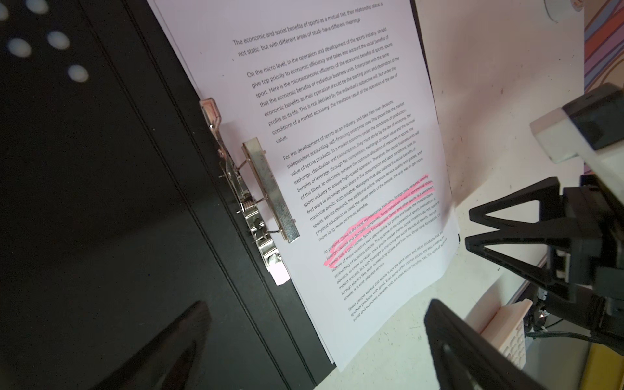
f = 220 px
The spot at column 418, row 329 closer than the spot at column 351, row 221?
No.
Distance, the spot at column 418, row 329 to the spot at column 118, row 370? Round it.
About 30 centimeters.
Of the spot at column 118, row 370 and the spot at column 311, row 132, which lies nearer to the camera?
The spot at column 118, row 370.
Of the spot at column 354, row 213 and the spot at column 144, row 310, which is a longer way from the camera?
The spot at column 354, row 213.
How much distance lies between the spot at column 354, row 213 and the spot at column 144, row 310, point to point? Round it.
About 17 centimeters.
Depth reading at the spot at column 485, row 347? Round it.
About 7 centimeters.
How far is the spot at column 351, row 221 from the spot at column 485, row 347? Round it.
About 14 centimeters.
